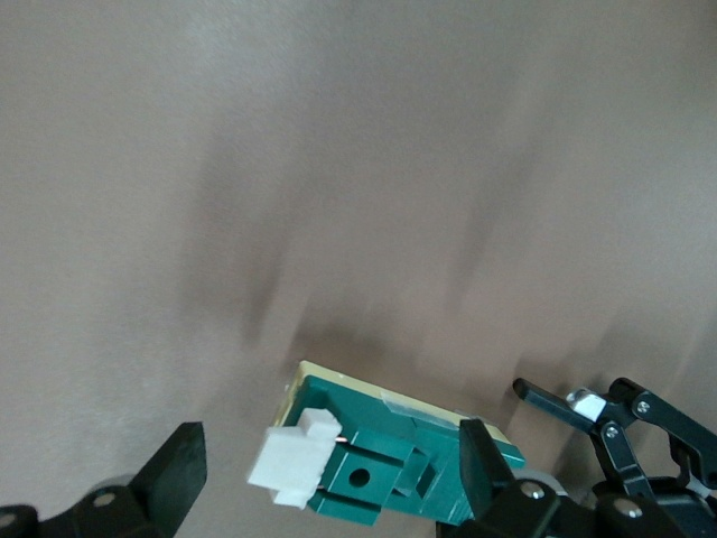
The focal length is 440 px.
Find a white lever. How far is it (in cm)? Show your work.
Location: (294, 457)
Edges: (273, 503), (314, 408)
Size in pixels = √((314 - 273)² + (503 - 408)²) = 103 px
True size ≈ 3.9 cm
Depth = focal length · true size / size in pixels = 440 · 3.9 / 103 = 16.7 cm
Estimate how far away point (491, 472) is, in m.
0.114
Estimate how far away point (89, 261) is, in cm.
17.6
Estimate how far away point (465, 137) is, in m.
0.202
